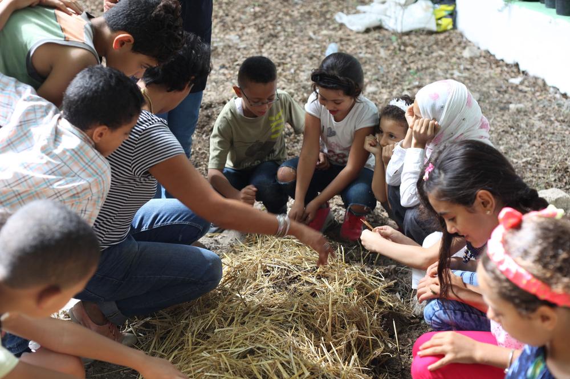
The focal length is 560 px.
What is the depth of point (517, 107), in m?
5.355
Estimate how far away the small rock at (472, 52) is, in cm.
655.1
